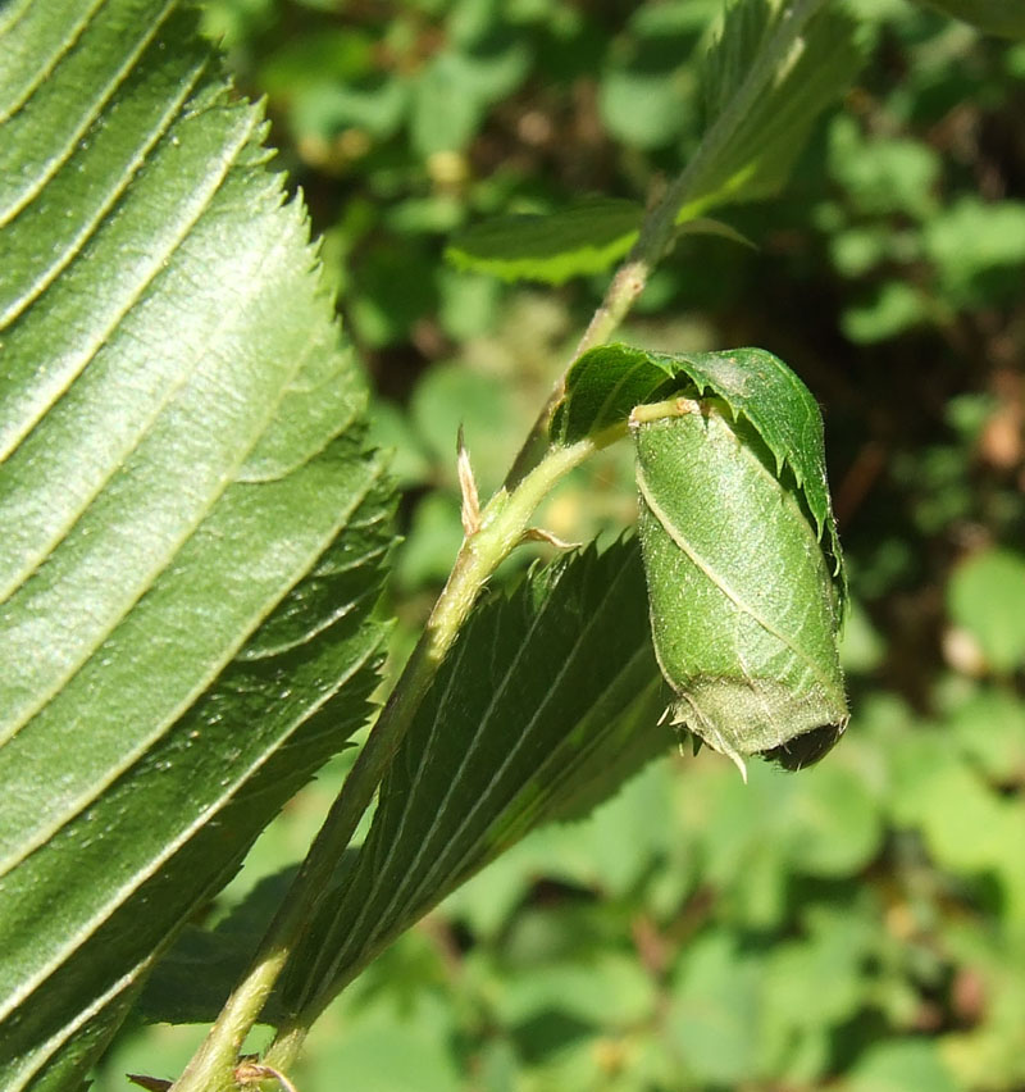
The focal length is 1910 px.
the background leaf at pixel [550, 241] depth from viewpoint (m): 0.11
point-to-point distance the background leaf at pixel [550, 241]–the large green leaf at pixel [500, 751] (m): 0.03
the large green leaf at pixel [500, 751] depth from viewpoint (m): 0.09
